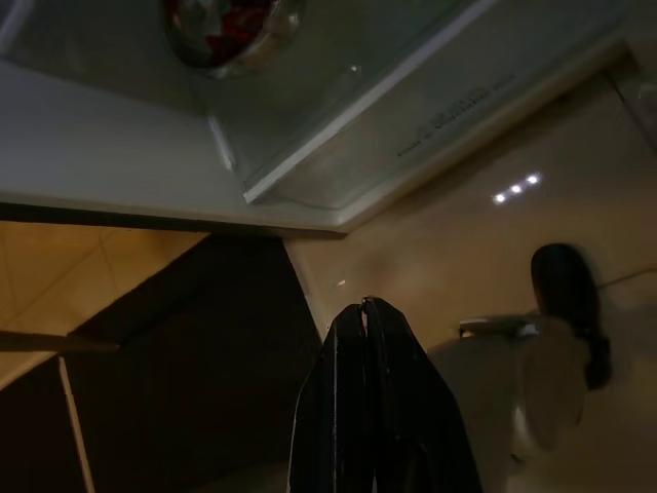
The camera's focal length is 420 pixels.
the surface at column 119, row 184–the surface at column 360, row 43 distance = 266 mm.
straight-line distance the surface at column 371, row 341 to the surface at column 337, row 62 = 399 mm.
the surface at column 339, row 137 or the surface at column 119, row 184 farther away = The surface at column 339, row 137.
